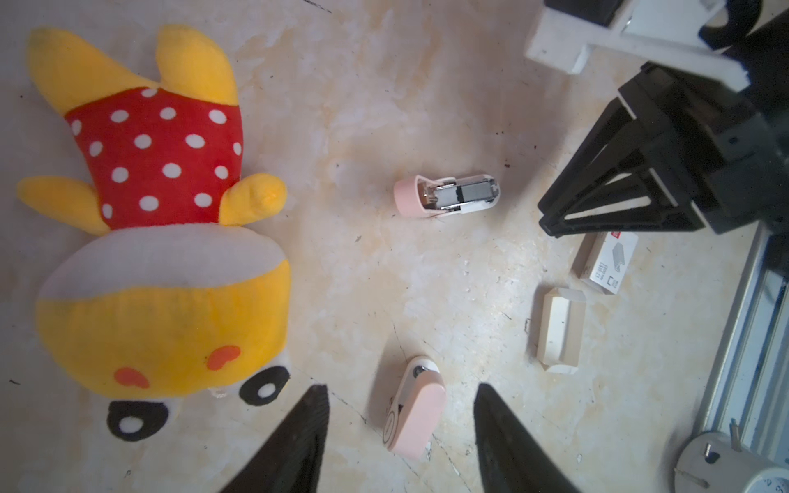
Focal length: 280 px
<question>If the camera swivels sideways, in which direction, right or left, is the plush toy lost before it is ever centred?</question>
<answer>right</answer>
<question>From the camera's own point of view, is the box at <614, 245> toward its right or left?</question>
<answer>right</answer>
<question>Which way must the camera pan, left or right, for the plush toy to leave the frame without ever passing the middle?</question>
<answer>right</answer>
